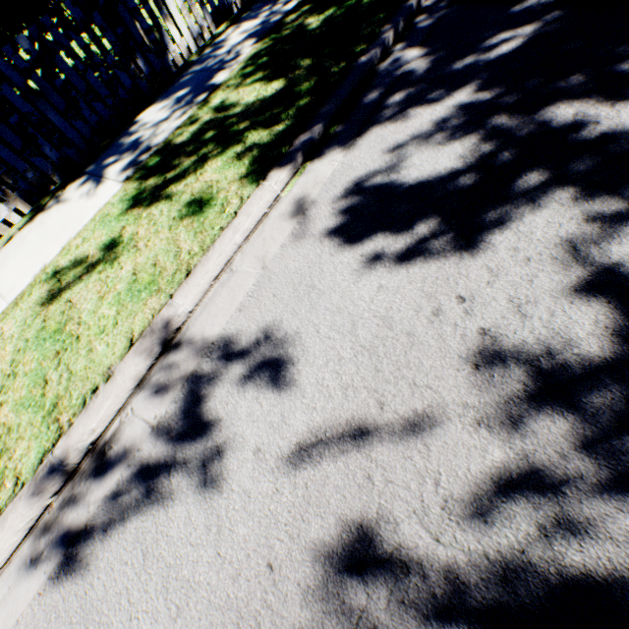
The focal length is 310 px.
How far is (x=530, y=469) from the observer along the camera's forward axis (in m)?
1.42

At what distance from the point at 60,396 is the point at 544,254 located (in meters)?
3.47

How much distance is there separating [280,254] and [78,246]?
2.39 metres

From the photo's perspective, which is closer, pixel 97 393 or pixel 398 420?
pixel 398 420

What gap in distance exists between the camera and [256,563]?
157 cm

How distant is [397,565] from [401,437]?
0.54 meters

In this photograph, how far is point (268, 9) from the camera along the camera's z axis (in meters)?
5.07

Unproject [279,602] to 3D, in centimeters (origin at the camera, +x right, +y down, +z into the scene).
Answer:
(-16, 135, 147)

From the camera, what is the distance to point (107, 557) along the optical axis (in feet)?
5.96

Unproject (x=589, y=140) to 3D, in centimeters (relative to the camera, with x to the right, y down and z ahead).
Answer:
(189, -120, 216)

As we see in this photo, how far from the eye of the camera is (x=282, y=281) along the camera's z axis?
2.40 meters

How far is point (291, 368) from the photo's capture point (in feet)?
6.66

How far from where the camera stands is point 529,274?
1842 mm

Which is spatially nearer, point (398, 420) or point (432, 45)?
point (398, 420)

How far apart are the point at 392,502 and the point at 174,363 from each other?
5.70 feet

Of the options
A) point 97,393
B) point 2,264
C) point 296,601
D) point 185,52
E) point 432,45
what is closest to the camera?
point 296,601

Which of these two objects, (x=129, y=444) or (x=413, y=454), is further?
(x=129, y=444)

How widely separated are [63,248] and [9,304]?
76 centimetres

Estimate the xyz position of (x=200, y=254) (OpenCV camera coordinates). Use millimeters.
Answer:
(-964, -513, 2670)

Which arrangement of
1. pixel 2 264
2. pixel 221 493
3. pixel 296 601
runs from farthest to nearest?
pixel 2 264 → pixel 221 493 → pixel 296 601

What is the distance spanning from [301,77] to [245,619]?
470 cm

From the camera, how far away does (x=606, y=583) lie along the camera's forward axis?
1188 millimetres

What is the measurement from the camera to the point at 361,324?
2.02 m
